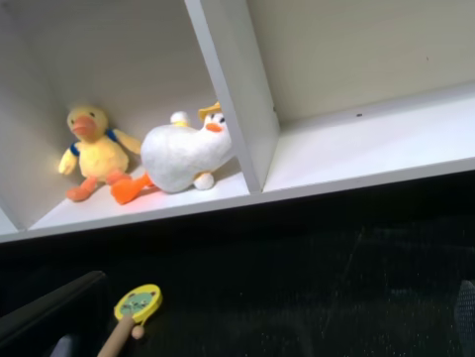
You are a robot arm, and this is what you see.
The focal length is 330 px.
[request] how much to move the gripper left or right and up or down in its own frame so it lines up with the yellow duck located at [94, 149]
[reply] 24.4 centimeters left; 10.0 centimeters down
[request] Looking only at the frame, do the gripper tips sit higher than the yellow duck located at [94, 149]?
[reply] no
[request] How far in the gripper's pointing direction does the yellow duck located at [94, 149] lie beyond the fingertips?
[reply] about 33.8 centimeters
